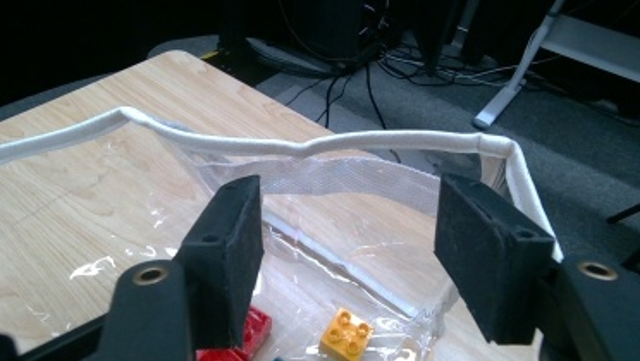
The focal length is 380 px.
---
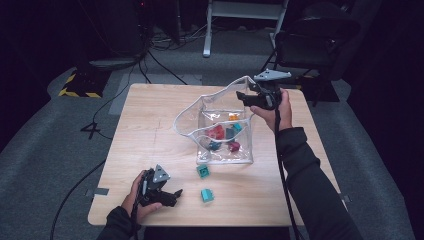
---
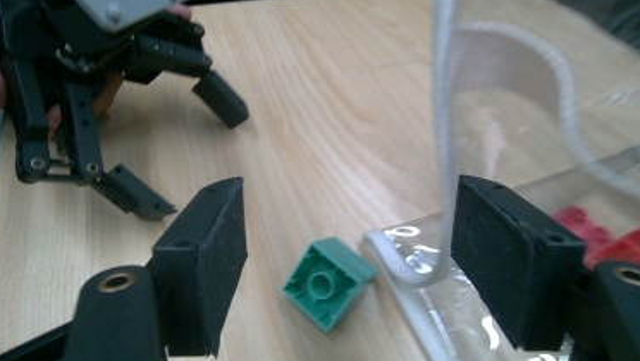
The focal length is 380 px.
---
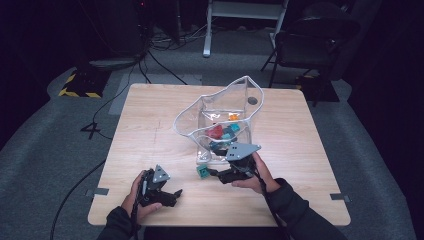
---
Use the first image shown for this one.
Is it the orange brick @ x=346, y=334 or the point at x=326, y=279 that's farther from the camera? The point at x=326, y=279.
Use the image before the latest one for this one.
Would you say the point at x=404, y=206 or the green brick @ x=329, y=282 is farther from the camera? The point at x=404, y=206.
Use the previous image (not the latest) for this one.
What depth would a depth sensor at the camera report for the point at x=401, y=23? Approximately 15.8 in.
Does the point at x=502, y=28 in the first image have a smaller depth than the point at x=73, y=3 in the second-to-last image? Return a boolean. False
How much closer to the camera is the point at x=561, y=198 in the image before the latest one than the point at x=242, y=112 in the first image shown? 8.9 in.
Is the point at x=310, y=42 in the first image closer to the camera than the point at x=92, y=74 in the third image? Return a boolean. False
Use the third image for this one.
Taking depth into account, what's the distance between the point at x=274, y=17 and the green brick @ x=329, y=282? Approximately 11.8 in.
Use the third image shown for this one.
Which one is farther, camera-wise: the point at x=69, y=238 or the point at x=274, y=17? The point at x=274, y=17.
